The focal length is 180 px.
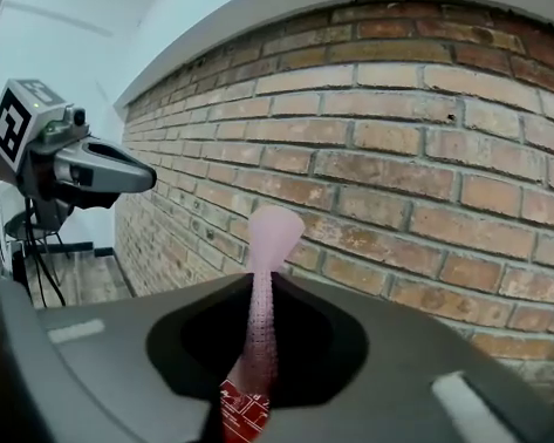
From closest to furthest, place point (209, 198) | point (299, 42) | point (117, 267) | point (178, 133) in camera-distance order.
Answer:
point (299, 42)
point (209, 198)
point (178, 133)
point (117, 267)

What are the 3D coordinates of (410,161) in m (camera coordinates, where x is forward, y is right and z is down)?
(0.228, 0.208, -0.085)

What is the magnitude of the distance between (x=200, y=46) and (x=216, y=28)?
120 mm

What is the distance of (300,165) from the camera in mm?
325

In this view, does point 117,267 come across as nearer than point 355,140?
No

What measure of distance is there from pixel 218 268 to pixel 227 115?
429mm

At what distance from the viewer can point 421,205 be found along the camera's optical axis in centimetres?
23.0

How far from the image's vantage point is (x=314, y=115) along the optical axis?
11.73 inches

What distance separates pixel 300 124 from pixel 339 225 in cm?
20.6

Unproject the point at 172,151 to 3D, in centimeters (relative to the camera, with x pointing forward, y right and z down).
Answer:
(58.8, -41.1, -26.3)

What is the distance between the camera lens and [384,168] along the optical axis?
251 mm

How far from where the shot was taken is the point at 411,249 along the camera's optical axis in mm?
244

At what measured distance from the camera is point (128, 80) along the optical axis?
656 millimetres

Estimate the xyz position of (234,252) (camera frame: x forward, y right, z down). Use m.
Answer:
(0.440, -0.105, 0.080)

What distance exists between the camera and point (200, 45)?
36.1 cm

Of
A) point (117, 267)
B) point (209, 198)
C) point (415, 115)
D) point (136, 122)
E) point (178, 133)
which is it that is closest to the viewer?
point (415, 115)

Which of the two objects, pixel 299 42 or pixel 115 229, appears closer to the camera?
pixel 299 42

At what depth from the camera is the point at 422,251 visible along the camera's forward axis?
235 millimetres

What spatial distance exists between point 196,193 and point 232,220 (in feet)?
0.595

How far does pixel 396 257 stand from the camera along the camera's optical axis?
10.13 inches

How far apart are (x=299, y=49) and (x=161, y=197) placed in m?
0.728

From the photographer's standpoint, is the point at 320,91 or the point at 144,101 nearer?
the point at 320,91

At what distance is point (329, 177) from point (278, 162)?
11.3 cm
